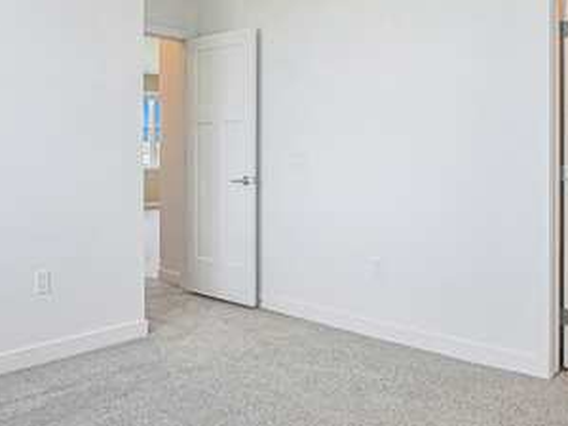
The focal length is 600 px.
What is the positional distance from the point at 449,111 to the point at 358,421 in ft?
5.92

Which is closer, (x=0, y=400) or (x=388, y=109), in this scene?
(x=0, y=400)

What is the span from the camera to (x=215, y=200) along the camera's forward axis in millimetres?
4852

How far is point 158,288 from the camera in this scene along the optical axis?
5320 millimetres

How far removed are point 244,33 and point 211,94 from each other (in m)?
0.58

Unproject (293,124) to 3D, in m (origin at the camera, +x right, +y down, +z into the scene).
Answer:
(0.07, -0.65, 4.37)

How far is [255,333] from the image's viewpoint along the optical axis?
13.2 ft

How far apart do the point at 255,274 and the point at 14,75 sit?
2.20 metres

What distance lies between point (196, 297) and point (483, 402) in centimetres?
267

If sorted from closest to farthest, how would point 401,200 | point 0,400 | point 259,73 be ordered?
point 0,400 < point 401,200 < point 259,73

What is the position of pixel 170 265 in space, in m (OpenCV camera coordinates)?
(-1.02, 0.46, 5.53)

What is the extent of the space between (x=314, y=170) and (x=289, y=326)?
1.09 m

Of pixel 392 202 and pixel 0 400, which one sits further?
pixel 392 202

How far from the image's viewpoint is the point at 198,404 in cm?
294

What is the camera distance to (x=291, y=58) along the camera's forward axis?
170 inches

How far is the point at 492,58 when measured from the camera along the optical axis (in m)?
3.27

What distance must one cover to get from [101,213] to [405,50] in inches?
83.7

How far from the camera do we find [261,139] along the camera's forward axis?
460 cm

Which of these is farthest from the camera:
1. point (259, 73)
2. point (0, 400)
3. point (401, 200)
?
point (259, 73)

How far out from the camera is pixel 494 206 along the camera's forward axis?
3.33 meters

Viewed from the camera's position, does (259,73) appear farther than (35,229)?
Yes

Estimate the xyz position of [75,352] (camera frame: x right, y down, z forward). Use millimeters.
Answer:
(-1220, 807, 3642)

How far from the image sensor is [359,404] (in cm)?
293
